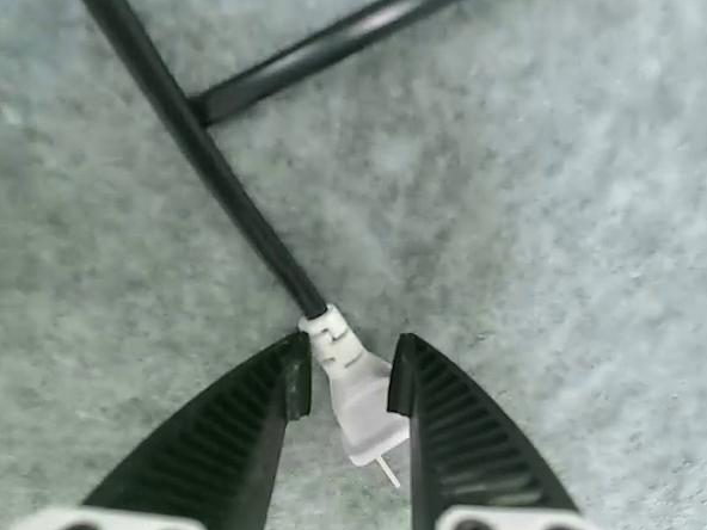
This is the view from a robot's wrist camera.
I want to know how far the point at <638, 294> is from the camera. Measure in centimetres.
About 14.5 cm
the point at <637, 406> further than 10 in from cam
No
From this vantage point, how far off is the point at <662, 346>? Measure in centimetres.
About 16.1 cm
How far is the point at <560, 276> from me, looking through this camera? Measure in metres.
About 0.135 m
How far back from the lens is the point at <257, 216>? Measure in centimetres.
About 10.5 cm
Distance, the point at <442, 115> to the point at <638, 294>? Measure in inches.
About 3.2 in
